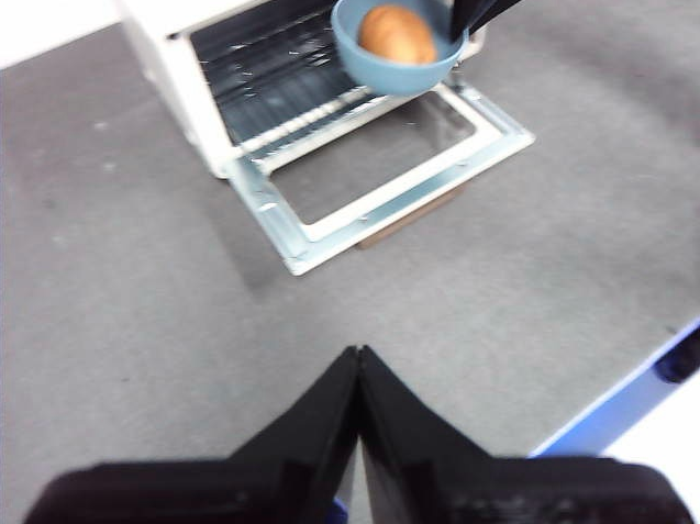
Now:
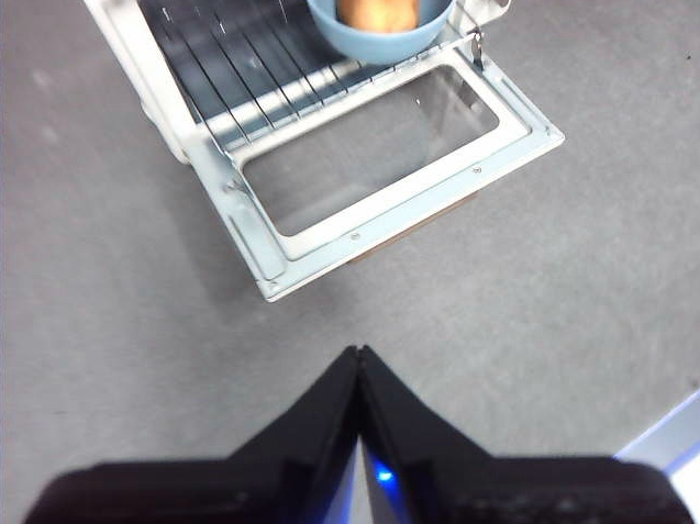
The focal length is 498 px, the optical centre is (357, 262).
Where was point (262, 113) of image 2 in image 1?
[285, 135]
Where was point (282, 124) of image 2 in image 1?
[302, 141]
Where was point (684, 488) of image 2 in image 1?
[670, 417]
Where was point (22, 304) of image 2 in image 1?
[90, 298]
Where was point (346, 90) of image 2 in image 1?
[354, 114]
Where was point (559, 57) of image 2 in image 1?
[529, 83]
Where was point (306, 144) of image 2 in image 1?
[320, 162]
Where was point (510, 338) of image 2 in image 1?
[504, 302]
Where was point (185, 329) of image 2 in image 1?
[226, 309]
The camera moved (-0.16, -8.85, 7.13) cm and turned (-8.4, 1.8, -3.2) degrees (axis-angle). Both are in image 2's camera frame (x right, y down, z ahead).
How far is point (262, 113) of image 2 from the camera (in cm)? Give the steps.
Same point in image 1: (285, 135)
Lens distortion: small
Without the rotation = (285, 135) rotated by (8.4, -1.8, 3.2) degrees = (275, 48)
Parallax in y = 48 - 113 = -65 px
Pixels from centre = 48 - 262 = -214 px
Depth = (focal length * move down - pixels from centre * move ahead) / parallax = (498 * (-8.85) - (-214) * 7.13) / (-65) = (-4407.3 - (-1525.82)) / (-65) = -2881.48 / (-65) = 44.3 cm
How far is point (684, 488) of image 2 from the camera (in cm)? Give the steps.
Same point in image 1: (670, 417)
Lens distortion: small
Without the rotation = (670, 417) rotated by (8.4, -1.8, 3.2) degrees = (631, 354)
Parallax in y = 354 - 488 = -134 px
Pixels from centre = 354 - 262 = 92 px
Depth = (focal length * move down - pixels from centre * move ahead) / parallax = (498 * (-8.85) - 92 * 7.13) / (-134) = (-4407.3 - 655.96) / (-134) = -5063.26 / (-134) = 37.8 cm
